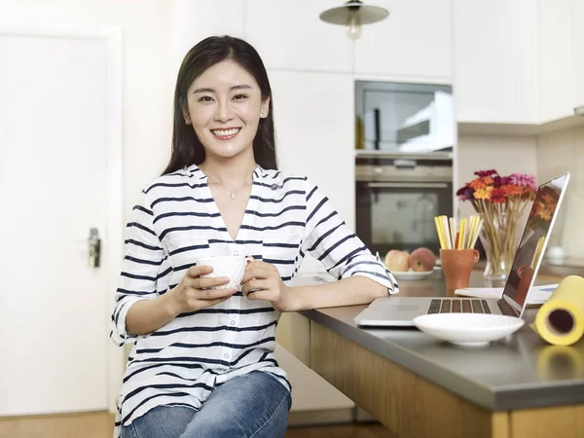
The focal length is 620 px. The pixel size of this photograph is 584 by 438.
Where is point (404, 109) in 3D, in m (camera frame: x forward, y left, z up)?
(3.09, -0.56, 0.55)

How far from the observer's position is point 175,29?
2.90m

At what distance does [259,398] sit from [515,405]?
0.60 metres

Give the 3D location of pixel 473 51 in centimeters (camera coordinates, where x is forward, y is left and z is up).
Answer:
(318, -93, 86)

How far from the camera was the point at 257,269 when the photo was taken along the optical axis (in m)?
1.10

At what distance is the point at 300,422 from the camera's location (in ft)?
9.78

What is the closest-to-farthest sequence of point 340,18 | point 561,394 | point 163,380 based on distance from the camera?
point 561,394 → point 163,380 → point 340,18

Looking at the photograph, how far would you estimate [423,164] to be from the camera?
10.3 feet

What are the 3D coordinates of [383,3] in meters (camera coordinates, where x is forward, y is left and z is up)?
(3.05, -0.45, 1.06)

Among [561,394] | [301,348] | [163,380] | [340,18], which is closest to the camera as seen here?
[561,394]

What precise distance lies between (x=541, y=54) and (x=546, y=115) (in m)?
0.33

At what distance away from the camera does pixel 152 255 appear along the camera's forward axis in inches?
50.9

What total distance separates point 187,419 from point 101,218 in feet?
7.79

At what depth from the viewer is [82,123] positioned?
3271 mm

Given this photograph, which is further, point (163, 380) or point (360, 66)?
point (360, 66)

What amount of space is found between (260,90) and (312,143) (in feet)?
5.10

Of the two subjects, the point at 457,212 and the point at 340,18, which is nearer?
the point at 340,18

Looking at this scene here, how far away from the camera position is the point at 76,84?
3277mm

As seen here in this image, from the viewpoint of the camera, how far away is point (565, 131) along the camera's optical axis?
345 cm

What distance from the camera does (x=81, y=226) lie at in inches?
128

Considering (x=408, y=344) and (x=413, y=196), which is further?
(x=413, y=196)

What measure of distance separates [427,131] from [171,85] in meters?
1.28

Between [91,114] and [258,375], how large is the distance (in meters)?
2.46
